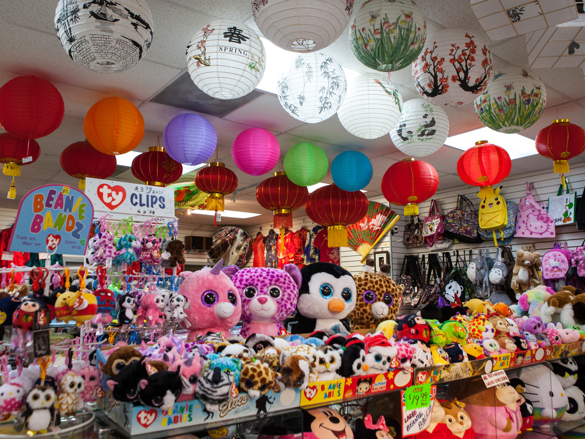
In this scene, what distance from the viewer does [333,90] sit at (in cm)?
258

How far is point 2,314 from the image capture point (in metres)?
1.25

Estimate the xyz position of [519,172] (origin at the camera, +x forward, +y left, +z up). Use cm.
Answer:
(541, -305, 62)

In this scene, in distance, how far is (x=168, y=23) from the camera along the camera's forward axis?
8.38ft

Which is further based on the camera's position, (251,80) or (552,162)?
(552,162)

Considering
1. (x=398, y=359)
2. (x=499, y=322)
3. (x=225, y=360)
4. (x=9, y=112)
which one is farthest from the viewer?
(x=9, y=112)

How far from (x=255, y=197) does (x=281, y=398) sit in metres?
6.15

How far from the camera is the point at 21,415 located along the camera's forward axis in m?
1.15

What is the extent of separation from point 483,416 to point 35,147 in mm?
3816

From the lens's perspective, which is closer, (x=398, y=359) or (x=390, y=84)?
(x=398, y=359)

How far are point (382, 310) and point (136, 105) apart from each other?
273cm

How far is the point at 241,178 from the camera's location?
19.9ft

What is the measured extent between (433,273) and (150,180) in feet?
14.4

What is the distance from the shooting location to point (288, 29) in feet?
5.87

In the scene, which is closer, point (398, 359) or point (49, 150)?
point (398, 359)

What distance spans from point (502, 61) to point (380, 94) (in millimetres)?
993

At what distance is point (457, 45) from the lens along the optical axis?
232 cm

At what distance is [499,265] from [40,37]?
5.22 meters

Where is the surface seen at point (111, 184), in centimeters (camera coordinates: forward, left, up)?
(208, 91, 18)

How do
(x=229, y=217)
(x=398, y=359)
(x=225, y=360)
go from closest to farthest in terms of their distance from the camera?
(x=225, y=360) < (x=398, y=359) < (x=229, y=217)

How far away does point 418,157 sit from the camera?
16.7 feet

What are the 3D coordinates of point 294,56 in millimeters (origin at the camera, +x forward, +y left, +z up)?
(2844, -18, 1132)

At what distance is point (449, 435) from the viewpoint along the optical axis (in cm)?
184
